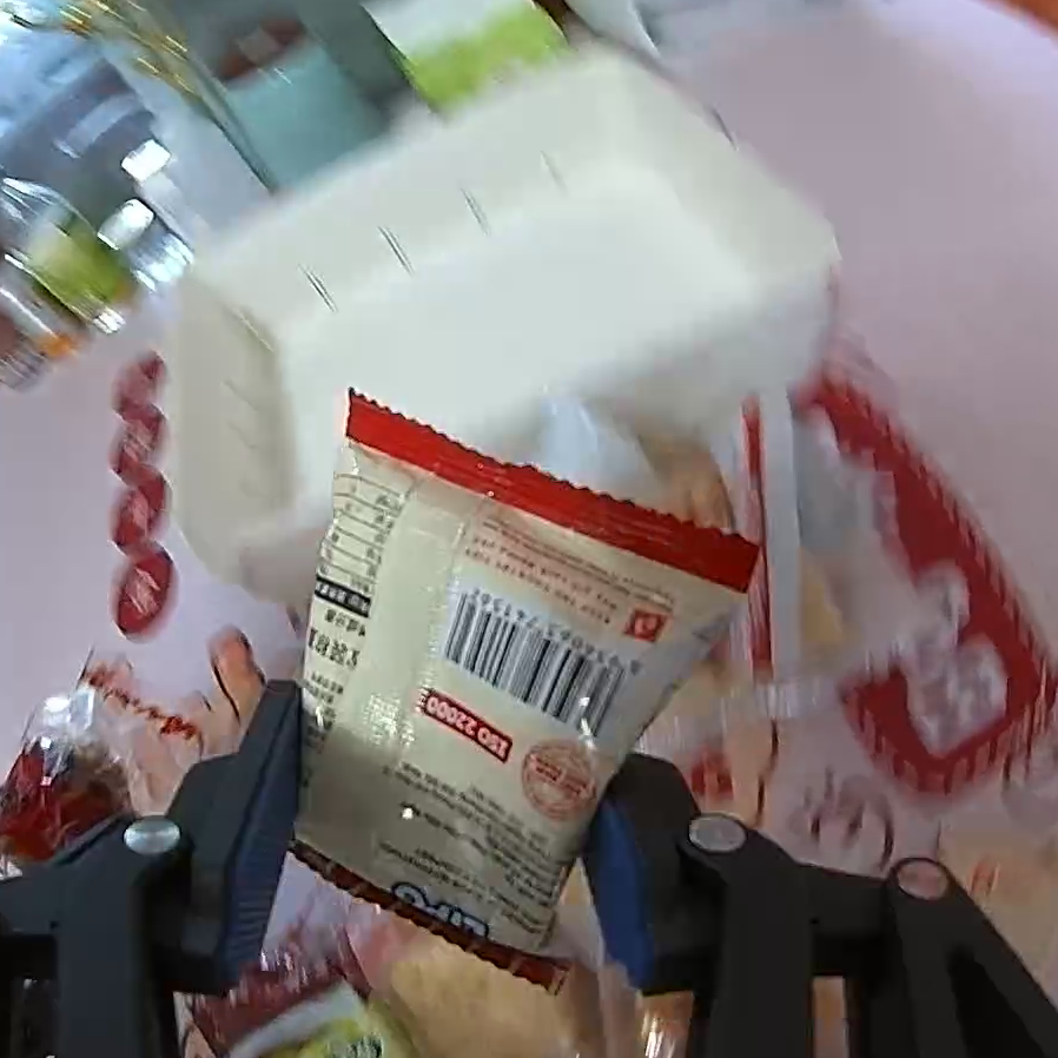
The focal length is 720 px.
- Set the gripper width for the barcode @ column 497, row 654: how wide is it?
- Approximately 0.4 inches.
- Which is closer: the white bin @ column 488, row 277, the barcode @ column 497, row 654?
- The barcode.
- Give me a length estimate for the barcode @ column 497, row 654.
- Approximately 1.0 inches.
